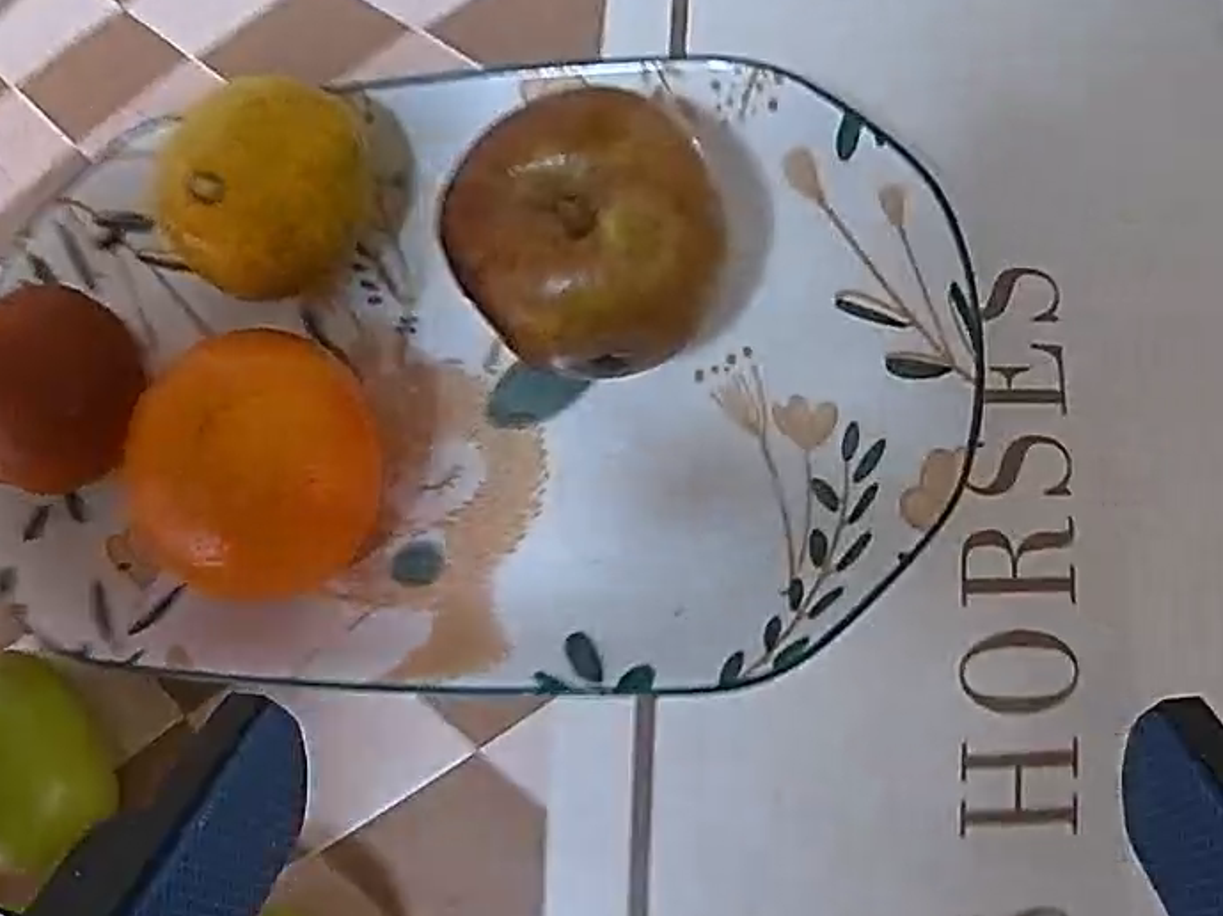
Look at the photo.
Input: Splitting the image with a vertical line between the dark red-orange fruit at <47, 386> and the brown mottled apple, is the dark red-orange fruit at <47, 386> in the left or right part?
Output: left
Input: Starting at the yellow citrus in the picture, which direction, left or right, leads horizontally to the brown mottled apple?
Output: right
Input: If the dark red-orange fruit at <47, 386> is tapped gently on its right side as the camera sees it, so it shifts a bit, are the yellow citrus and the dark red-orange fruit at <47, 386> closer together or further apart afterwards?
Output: further apart
